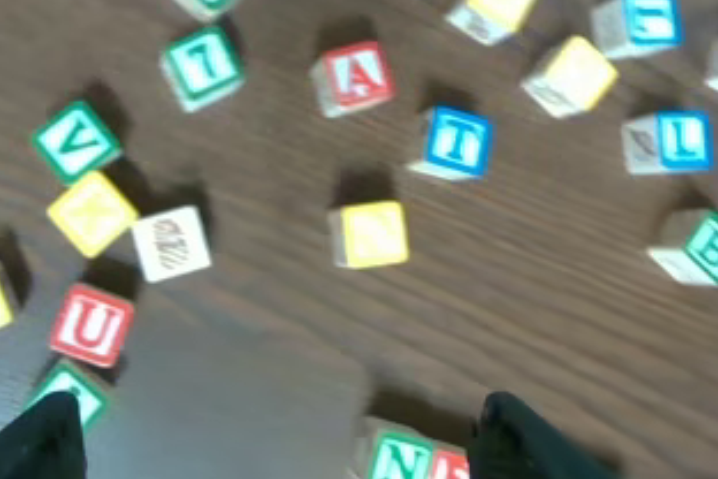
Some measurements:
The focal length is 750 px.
### How much is the width of the yellow-faced cube at column 367, row 226?
4 centimetres

### How much is the width of the block at column 571, row 79?
4 centimetres

### How much is the width of the yellow cube at column 90, row 213?
3 centimetres

